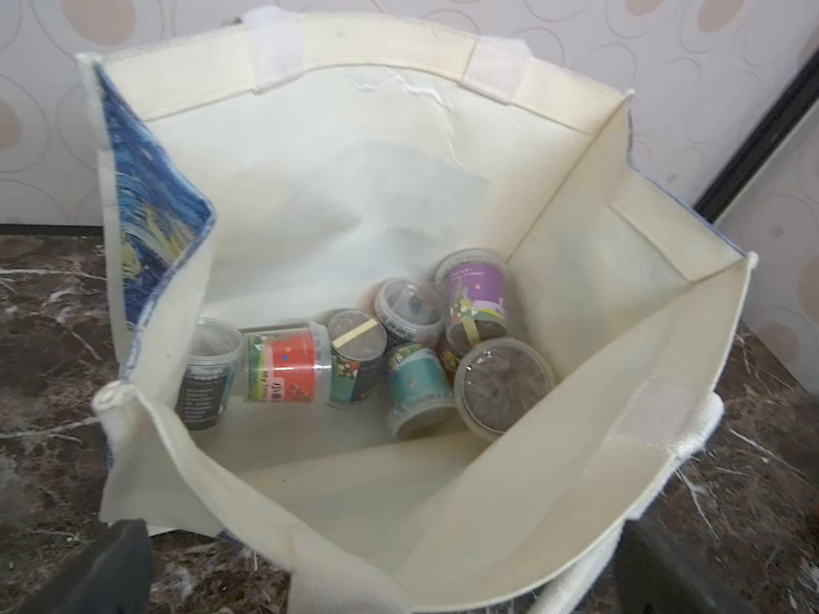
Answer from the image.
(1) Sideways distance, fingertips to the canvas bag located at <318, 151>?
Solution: left by 1.7 in
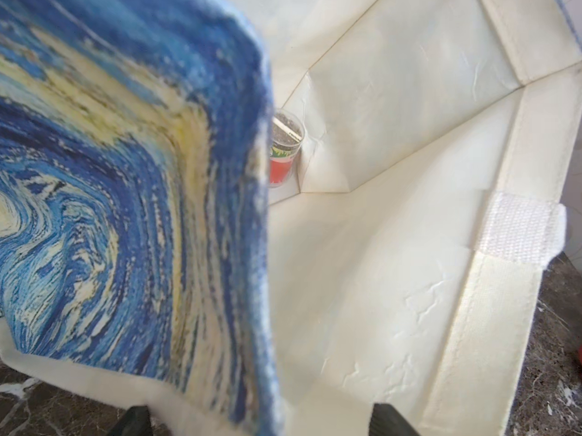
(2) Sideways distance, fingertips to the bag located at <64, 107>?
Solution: left by 2.1 in
